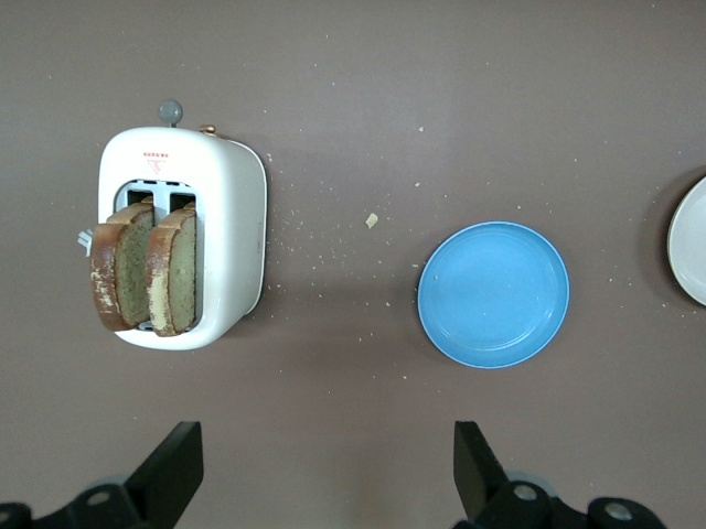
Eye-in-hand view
**Question:** Which has the larger distance to the camera, the spot at pixel (406, 53) or the toaster located at (235, 237)?
**Answer:** The spot at pixel (406, 53).

**Question:** How far away does the spot at pixel (0, 144) sit from the point where this was shot? Roughly is fine. Say it as you would aloud.
**Answer:** Five hundred fifty-seven millimetres.

**Question:** The toaster located at (235, 237) is how far from the spot at pixel (496, 508)? Roughly is fine. Say it as you would aloud.
**Answer:** Three hundred eighty-two millimetres.

**Question:** I'd like to know which is nearer the camera: the spot at pixel (84, 413) or the spot at pixel (616, 43).
**Answer:** The spot at pixel (616, 43).

